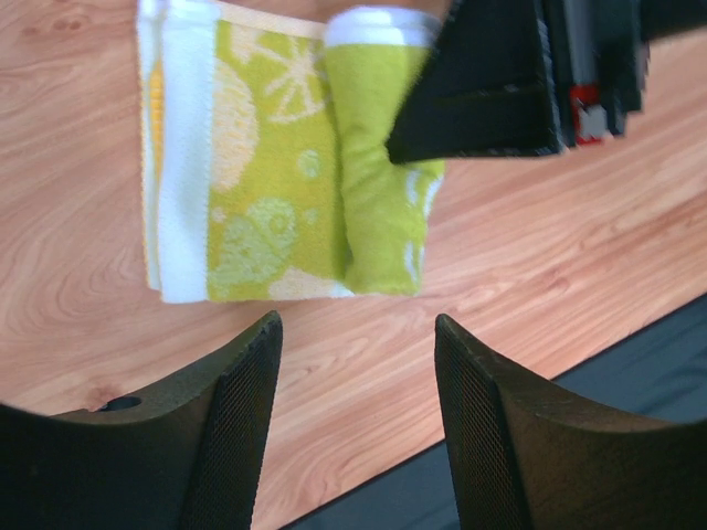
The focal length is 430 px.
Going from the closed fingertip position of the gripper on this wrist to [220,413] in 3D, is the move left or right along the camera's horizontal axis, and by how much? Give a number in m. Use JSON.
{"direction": "left", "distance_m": 0.026}

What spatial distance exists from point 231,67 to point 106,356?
14.5 centimetres

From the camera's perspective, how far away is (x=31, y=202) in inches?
7.30

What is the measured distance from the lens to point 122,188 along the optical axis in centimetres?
19.4

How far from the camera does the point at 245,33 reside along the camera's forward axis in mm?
186

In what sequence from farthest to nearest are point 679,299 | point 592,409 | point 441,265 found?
point 679,299
point 441,265
point 592,409

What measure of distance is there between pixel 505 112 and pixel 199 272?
0.138 metres

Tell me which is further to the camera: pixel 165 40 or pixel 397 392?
pixel 397 392

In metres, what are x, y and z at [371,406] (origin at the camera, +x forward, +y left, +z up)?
(0.245, -0.006, -0.079)

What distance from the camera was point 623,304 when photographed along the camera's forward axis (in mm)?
278

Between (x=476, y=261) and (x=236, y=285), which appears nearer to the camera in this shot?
(x=236, y=285)

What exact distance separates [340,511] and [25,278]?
0.204 metres

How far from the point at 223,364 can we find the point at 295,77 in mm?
145

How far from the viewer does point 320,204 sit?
0.203m

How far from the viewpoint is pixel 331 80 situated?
191 millimetres

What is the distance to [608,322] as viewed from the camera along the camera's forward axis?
0.278 metres

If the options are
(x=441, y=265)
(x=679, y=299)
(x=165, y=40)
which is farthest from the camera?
(x=679, y=299)

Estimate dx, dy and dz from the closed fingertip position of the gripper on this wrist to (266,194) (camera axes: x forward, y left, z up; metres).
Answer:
(0.044, 0.041, 0.053)

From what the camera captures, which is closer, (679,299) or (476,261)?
(476,261)

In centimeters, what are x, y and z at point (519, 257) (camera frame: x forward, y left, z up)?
(25.3, -9.3, 0.6)

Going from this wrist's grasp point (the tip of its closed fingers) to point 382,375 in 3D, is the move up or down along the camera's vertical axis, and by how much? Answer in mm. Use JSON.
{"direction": "down", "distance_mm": 40}

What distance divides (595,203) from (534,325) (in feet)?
0.271

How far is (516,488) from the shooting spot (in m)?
0.071

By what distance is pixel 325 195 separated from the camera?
0.203 metres

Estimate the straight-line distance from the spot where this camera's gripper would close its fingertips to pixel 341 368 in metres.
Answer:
0.094

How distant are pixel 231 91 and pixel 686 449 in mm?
190

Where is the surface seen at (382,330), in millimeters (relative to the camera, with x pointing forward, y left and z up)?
(239, -12, -35)
